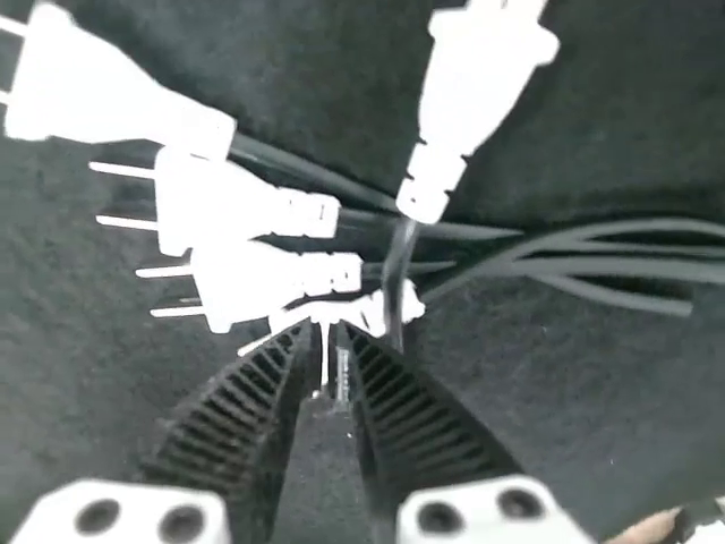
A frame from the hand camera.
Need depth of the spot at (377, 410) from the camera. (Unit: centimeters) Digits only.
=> 9.7
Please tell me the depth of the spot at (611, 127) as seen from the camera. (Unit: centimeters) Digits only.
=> 11.6
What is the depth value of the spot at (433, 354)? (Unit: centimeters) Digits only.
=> 15.2
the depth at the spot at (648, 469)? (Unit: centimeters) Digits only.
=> 18.7
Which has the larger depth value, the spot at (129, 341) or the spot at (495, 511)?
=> spot at (129, 341)
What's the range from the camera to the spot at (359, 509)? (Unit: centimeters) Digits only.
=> 19.5
